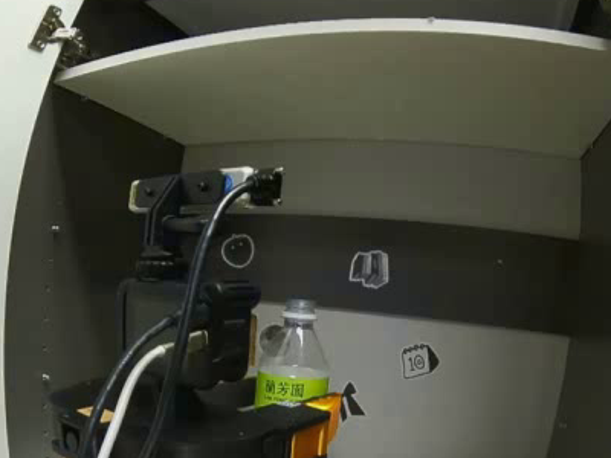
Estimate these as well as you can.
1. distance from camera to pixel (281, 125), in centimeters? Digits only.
56.2
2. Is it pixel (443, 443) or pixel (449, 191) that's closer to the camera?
pixel (443, 443)
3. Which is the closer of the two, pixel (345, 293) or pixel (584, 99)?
pixel (584, 99)
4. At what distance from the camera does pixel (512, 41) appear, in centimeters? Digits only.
32.1
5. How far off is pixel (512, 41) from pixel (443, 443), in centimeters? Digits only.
44.2
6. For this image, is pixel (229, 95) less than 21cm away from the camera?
no
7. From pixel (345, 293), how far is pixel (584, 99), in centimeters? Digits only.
33.6
